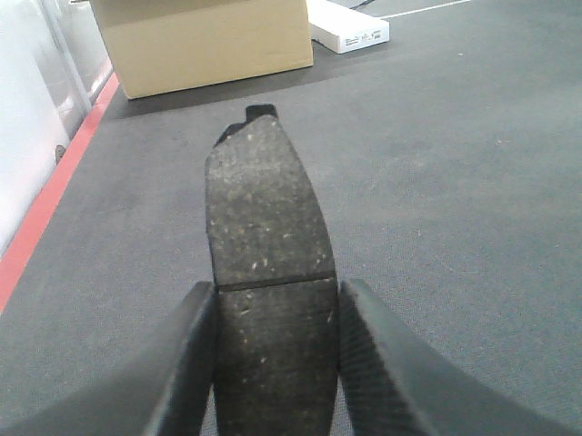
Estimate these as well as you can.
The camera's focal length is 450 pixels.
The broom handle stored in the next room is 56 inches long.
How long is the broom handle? 56 inches
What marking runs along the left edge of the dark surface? A red stripe runs along its left edge.
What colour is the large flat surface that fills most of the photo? Dark grey
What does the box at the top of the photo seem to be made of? Cardboard
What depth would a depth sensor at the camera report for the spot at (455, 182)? roughly 22.2 inches
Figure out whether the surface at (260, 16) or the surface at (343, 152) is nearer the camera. the surface at (343, 152)
